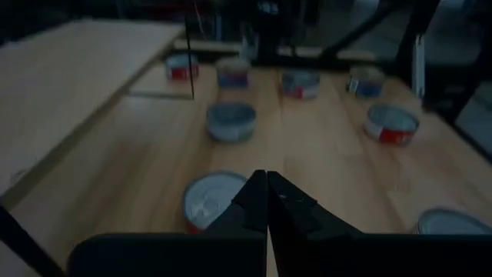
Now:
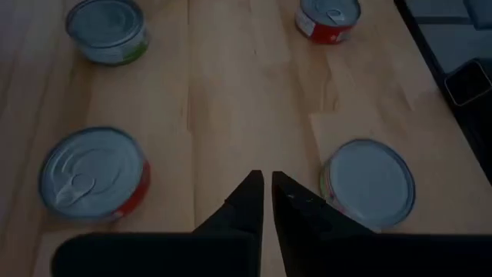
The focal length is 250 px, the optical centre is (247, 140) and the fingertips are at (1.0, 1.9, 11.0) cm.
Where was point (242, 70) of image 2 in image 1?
[324, 155]
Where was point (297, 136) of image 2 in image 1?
[378, 206]
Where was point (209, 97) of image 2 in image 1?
[299, 169]
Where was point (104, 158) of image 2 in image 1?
[226, 193]
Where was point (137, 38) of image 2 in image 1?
[250, 125]
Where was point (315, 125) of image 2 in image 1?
[394, 200]
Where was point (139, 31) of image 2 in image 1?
[252, 121]
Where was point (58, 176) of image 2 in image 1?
[194, 199]
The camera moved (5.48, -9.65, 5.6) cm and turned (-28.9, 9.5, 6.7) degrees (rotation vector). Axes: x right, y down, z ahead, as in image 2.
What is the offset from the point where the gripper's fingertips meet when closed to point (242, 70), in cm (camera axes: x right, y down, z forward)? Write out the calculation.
Match in image 1: (324, 155)
Lens distortion: small
Corrected for the turn = (324, 155) rotated by (28.9, -9.5, -6.7) degrees = (279, 15)
Parallax in y = 15 - 70 = -55 px
Pixels from centre = 15 - 140 = -125 px
Depth = (focal length * move down - pixels from centre * move ahead) / parallax = (250 * (-9.65) - (-125) * 5.6) / (-55) = (-2412.5 - (-700)) / (-55) = -1712.5 / (-55) = 31.1 cm
Right of the camera = (x - centre x) * depth / focal length = (242 - 247) * 31.1 / 250 = -0.6 cm
Down from the camera = (y - centre y) * depth / focal length = (70 - 140) * 31.1 / 250 = -8.7 cm
Offset = (right, down, depth) - fingertips = (-0.6, -8.7, 31.1) - (1.0, 1.9, 11.0) = (-1.6, -10.6, 20.1) cm
Would the fingertips close on that exact spot? no
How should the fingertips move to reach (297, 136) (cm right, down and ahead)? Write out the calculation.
Match in image 1: (378, 206)
Lens distortion: small
Corrected for the turn = (378, 206) rotated by (28.9, -9.5, -6.7) degrees = (329, 64)
Parallax in y = 64 - 136 = -72 px
Pixels from centre = 64 - 140 = -76 px
Depth = (focal length * move down - pixels from centre * move ahead) / parallax = (250 * (-9.65) - (-76) * 5.6) / (-72) = (-2412.5 - (-425.6)) / (-72) = -1986.9 / (-72) = 27.6 cm
Right of the camera = (x - centre x) * depth / focal length = (297 - 247) * 27.6 / 250 = 5.5 cm
Down from the camera = (y - centre y) * depth / focal length = (136 - 140) * 27.6 / 250 = -0.4 cm
Offset = (right, down, depth) - fingertips = (5.5, -0.4, 27.6) - (1.0, 1.9, 11.0) = (4.5, -2.3, 16.6) cm
Would the fingertips close on that exact spot? no
